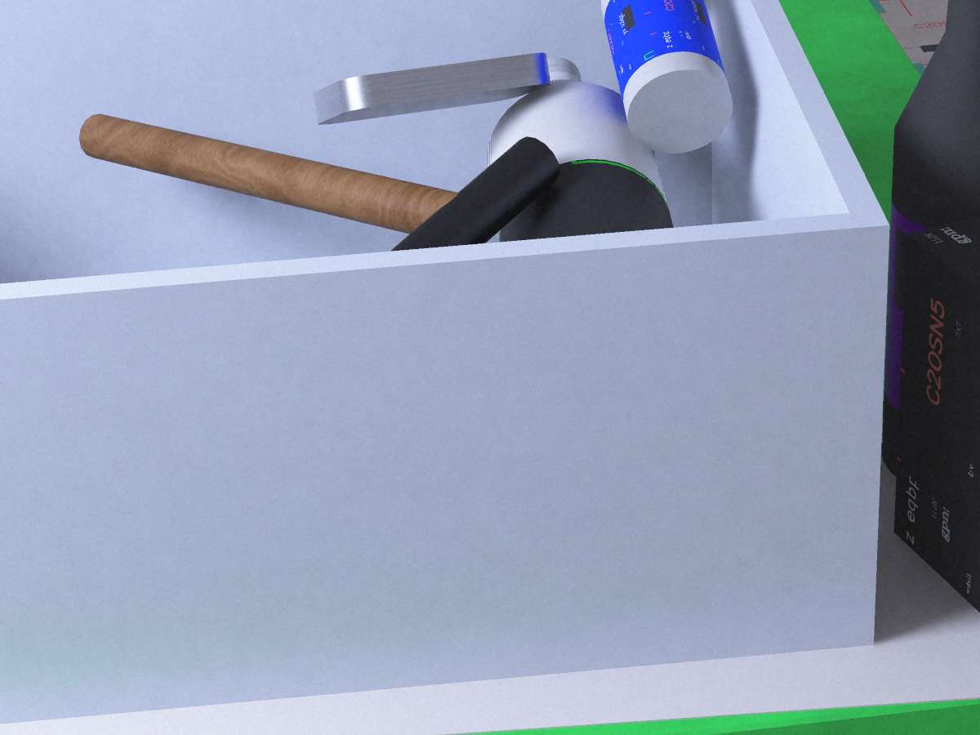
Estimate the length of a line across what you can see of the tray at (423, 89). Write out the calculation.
Actual size ~ 12.2 cm
Endpoints: (315, 104), (548, 72)
Size in pixels = sqrt((548 - 315)**2 + (104 - 72)**2) = 235 px
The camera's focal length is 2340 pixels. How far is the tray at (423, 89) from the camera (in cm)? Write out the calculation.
Depth = focal length * actual size / size in pixels = 2340 * 12.2 / 235 = 121.5 cm
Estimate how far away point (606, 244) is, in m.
0.976
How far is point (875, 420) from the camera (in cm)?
102.6
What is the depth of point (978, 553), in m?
1.092
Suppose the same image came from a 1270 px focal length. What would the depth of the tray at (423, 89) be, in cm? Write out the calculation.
Depth = focal length * actual size / size in pixels = 1270 * 12.2 / 235 = 65.9 cm
